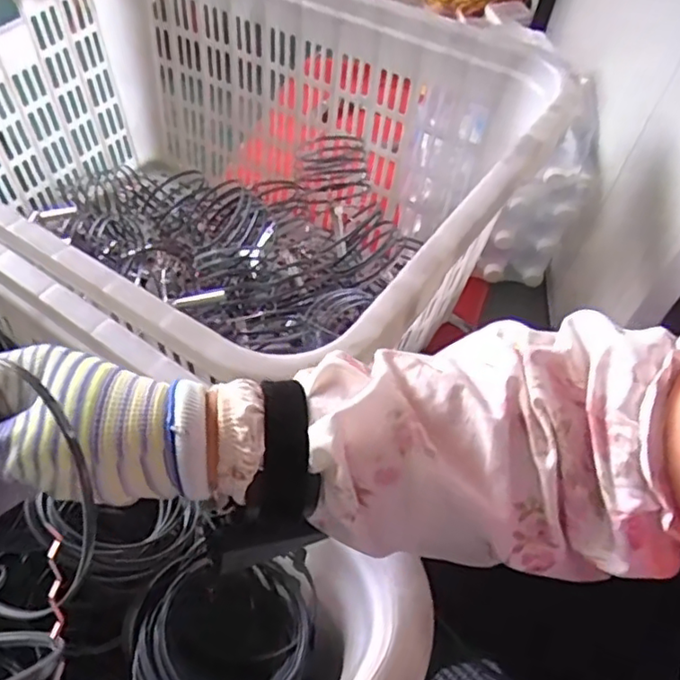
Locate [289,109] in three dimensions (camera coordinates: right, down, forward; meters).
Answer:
(-0.085, -0.365, 1.017)

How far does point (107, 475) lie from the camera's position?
25.3 cm

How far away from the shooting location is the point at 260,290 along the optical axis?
0.866 m

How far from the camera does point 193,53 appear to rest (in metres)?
1.033

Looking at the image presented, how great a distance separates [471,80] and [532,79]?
0.267 feet

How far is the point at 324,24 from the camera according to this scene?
87.4cm

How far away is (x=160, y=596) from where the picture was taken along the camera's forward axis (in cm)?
45.7

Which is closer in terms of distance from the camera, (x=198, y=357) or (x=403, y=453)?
(x=403, y=453)

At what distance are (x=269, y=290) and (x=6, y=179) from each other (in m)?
0.509

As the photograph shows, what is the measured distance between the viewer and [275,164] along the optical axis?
1129 mm

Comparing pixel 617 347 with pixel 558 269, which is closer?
pixel 617 347

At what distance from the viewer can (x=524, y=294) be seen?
1.115m

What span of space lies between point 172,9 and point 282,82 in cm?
21.6

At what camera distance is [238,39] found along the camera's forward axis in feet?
3.206

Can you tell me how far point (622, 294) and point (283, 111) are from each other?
583mm

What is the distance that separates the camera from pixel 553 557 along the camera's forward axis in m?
0.296

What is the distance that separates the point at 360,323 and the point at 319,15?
0.548 metres

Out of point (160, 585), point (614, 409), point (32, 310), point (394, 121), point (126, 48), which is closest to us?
point (614, 409)

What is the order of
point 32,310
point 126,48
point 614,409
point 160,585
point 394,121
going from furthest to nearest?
point 126,48 → point 394,121 → point 32,310 → point 160,585 → point 614,409

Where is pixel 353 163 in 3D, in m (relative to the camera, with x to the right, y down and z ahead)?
(0.016, -0.261, 0.954)

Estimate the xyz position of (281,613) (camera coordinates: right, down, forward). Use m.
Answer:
(-0.050, 0.233, 0.496)

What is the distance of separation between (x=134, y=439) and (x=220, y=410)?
0.135ft

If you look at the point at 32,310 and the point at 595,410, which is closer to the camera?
the point at 595,410
